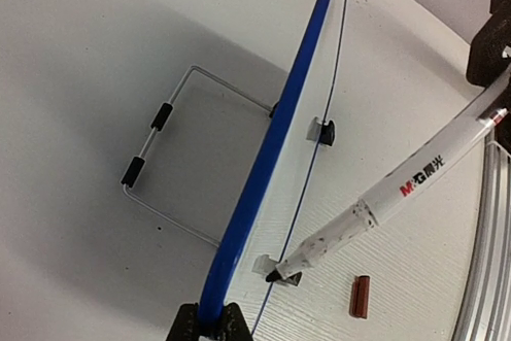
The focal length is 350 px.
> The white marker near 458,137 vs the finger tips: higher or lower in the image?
higher
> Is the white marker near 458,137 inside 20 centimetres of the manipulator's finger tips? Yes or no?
yes
